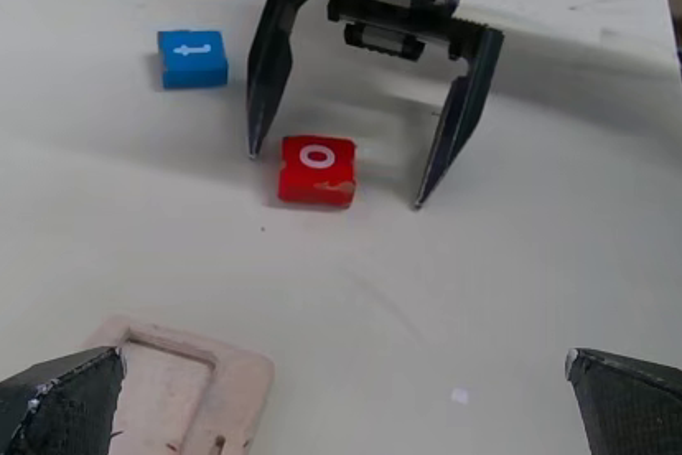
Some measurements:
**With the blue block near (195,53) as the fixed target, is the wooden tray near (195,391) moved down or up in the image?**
Up

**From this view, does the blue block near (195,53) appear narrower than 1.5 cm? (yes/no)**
No

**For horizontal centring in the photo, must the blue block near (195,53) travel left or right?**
Right

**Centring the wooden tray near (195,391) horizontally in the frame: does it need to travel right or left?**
Right

